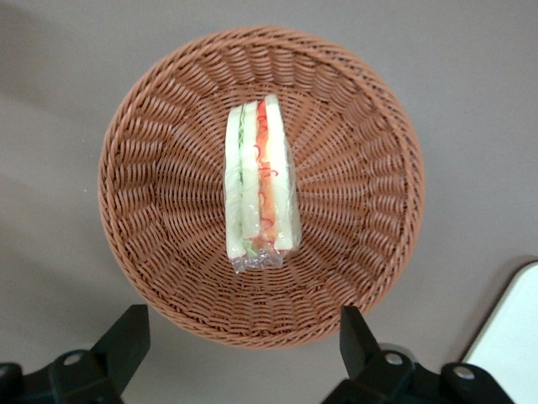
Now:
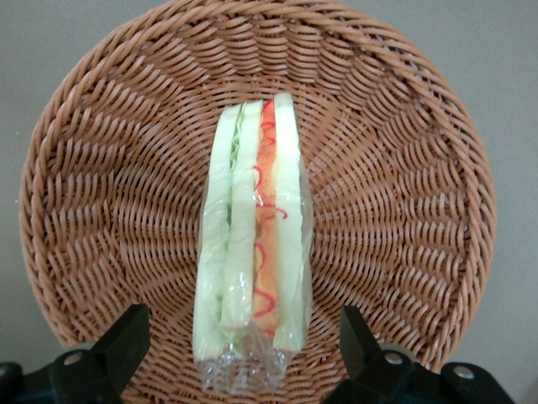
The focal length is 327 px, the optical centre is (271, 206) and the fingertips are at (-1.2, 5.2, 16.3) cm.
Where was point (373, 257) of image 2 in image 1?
[347, 207]
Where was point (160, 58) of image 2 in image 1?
[185, 79]
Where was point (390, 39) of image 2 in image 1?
[338, 53]
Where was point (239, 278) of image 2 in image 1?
[251, 209]
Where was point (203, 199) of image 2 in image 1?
[223, 171]
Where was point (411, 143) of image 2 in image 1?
[364, 121]
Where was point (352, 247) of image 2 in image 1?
[331, 200]
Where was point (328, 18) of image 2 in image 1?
[295, 43]
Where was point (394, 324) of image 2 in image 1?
[366, 254]
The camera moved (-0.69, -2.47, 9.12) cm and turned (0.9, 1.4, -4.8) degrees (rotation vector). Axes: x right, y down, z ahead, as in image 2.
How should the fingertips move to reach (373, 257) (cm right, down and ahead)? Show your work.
Match in image 1: (347, 207)
Lens distortion: small
Without the rotation = (347, 207) rotated by (-0.9, -1.4, 4.8) degrees = (338, 218)
Parallax in y = 218 − 257 = -39 px
Pixels from centre = 218 − 206 = 12 px
Depth = (focal length × move down − pixels from centre × move ahead) / parallax = (327 × (-2.47) − 12 × 9.12) / (-39) = (-807.69 − 109.44) / (-39) = -917.13 / (-39) = 23.5 cm
Right of the camera = (x − centre x) × depth / focal length = (373 − 271) × 23.5 / 327 = 7.3 cm
Down from the camera = (y − centre y) × depth / focal length = (257 − 206) × 23.5 / 327 = 3.7 cm
Offset = (right, down, depth) − fingertips = (7.3, 3.7, 23.5) − (-1.2, 5.2, 16.3) = (8.5, -1.5, 7.2) cm
Between the fingers? no
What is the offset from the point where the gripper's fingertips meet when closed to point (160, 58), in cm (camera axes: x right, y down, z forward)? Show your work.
Match in image 1: (185, 79)
Lens distortion: small
Without the rotation = (185, 79) rotated by (-0.9, -1.4, 4.8) degrees = (188, 77)
Parallax in x = 188 − 160 = 28 px
Pixels from centre = 188 − 271 = -83 px
Depth = (focal length × move right − pixels from centre × move ahead) / parallax = (327 × (-0.69) − (-83) × 9.12) / 28 = (-225.63 − (-756.96)) / 28 = 531.33 / 28 = 19.0 cm
Right of the camera = (x − centre x) × depth / focal length = (160 − 271) × 19.0 / 327 = -6.4 cm
Down from the camera = (y − centre y) × depth / focal length = (58 − 206) × 19.0 / 327 = -8.6 cm
Offset = (right, down, depth) − fingertips = (-6.4, -8.6, 19.0) − (-1.2, 5.2, 16.3) = (-5.2, -13.8, 2.7) cm
Between the fingers? no
